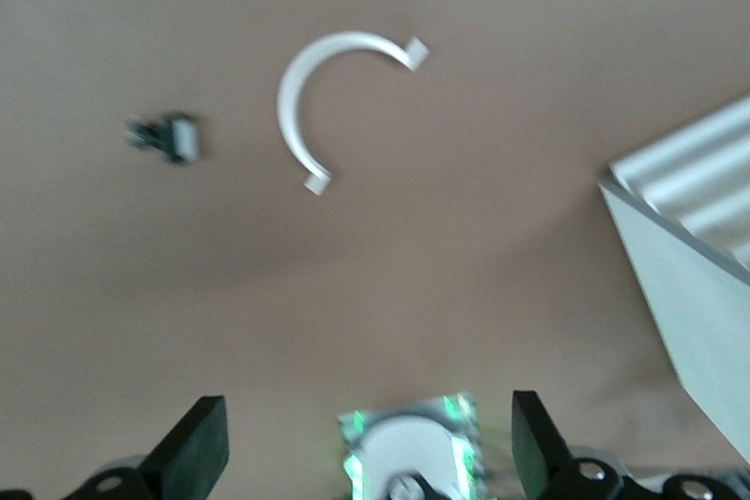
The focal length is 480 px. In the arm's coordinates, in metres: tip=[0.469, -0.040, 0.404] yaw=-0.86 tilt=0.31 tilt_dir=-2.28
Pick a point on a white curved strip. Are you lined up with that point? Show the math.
White curved strip: pixel (333, 45)
Going straight down, the gripper lands at: (373, 135)
Error right in the image ≈ -0.038 m
Error up in the image ≈ 0.096 m
Image right, in the arm's axes = (cos(yaw), sin(yaw)) = (cos(-0.86), sin(-0.86)) = (0.652, -0.758)
Image up, in the arm's axes = (-sin(yaw), cos(yaw)) = (0.758, 0.652)
Move = error right × image right + error up × image up = -0.038 × (0.652, -0.758) + 0.096 × (0.758, 0.652) = (0.048, 0.091) m
Goal = tip + move = (0.469, -0.040) + (0.048, 0.091) = (0.517, 0.051) m
Length of the move = √(0.048² + 0.091²) = 0.103 m
Lined up (within 0.02 m)? 0.103 ≥ 0.02, so no
